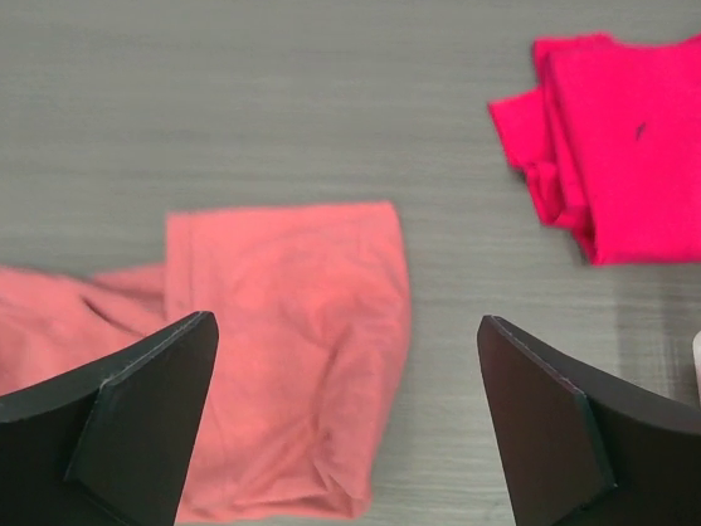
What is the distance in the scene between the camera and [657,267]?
0.431 metres

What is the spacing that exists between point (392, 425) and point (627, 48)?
1.349 feet

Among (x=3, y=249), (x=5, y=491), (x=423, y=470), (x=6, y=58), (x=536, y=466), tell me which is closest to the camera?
(x=5, y=491)

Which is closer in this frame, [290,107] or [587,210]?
[587,210]

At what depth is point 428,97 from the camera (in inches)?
18.76

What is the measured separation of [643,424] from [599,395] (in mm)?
18

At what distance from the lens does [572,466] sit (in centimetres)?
8.7

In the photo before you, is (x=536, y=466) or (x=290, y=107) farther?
(x=290, y=107)

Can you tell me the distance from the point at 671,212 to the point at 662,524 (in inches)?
16.80

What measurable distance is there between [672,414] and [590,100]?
43.9cm

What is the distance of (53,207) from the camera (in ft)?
1.441

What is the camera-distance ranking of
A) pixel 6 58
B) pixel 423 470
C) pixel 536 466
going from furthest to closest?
1. pixel 6 58
2. pixel 423 470
3. pixel 536 466

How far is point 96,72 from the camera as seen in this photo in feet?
1.573

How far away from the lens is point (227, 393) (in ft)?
1.286

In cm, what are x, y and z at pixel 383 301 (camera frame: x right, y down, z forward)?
(2.6, 3.1, 39.6)

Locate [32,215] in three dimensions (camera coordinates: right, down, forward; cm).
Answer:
(-28.3, -4.2, 43.7)

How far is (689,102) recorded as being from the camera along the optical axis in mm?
445

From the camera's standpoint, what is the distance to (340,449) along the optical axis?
324 mm

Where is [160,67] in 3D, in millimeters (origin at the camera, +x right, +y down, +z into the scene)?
(-186, -191, 482)

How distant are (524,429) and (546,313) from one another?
1.090 ft

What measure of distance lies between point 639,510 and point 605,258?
38.0cm

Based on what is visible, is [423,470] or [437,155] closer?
[423,470]

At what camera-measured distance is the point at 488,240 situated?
0.436 metres
